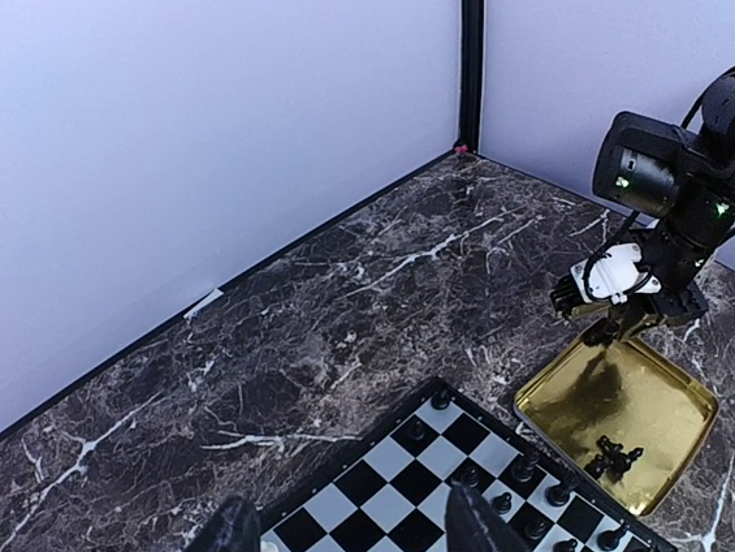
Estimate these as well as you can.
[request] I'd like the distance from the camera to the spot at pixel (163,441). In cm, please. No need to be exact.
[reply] 39 centimetres.
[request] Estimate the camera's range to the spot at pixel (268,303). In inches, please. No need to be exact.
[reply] 21 inches.
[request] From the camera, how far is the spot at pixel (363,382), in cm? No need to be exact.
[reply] 44 centimetres.
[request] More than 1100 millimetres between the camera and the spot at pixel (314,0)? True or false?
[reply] False.
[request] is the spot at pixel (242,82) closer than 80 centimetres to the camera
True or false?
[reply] True.
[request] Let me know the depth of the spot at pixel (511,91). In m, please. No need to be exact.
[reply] 0.74 metres.
